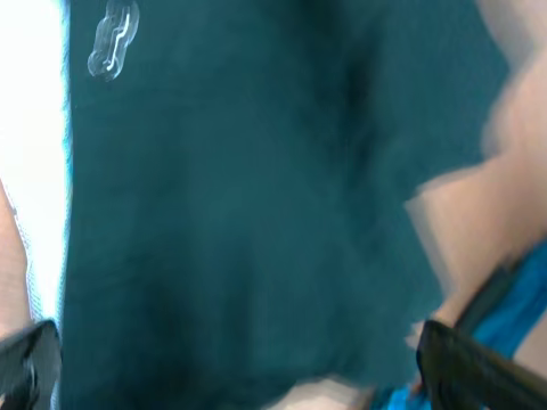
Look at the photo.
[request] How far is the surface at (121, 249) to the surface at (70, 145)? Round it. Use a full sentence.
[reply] Between the surface at (121, 249) and the surface at (70, 145), the distance is 7 cm.
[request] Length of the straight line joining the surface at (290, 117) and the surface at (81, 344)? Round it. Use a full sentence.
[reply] The straight-line distance between the surface at (290, 117) and the surface at (81, 344) is 21 cm.
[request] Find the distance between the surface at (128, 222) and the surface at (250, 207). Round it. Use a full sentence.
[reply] Measured in 3D, the distance from the surface at (128, 222) to the surface at (250, 207) is 9 cm.
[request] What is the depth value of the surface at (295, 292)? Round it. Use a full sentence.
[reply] The distance from the camera to the surface at (295, 292) is 31 cm.
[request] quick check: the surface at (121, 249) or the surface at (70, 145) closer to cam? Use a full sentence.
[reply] When the surface at (121, 249) and the surface at (70, 145) are compared by distance to the camera, the closer is the surface at (70, 145).
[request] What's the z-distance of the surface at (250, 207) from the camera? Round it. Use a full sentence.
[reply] From the viewpoint of this photo, the surface at (250, 207) is 27 cm away.
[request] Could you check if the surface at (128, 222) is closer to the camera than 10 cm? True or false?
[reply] False.
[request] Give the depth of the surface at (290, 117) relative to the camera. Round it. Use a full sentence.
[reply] From the look of it, the surface at (290, 117) is 28 cm from the camera.
